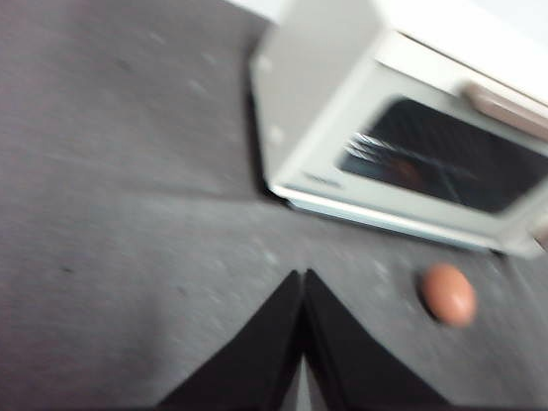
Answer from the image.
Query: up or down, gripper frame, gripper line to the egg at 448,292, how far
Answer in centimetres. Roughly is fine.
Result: 18 cm down
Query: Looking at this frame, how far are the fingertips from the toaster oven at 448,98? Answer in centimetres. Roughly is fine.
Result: around 27 cm
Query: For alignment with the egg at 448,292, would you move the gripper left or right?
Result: right
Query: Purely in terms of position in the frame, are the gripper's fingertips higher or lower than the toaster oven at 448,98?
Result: lower
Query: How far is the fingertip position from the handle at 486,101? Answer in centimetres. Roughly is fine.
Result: around 25 cm
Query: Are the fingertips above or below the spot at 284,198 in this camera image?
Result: below
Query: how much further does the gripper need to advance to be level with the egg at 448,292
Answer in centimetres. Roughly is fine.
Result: around 25 cm
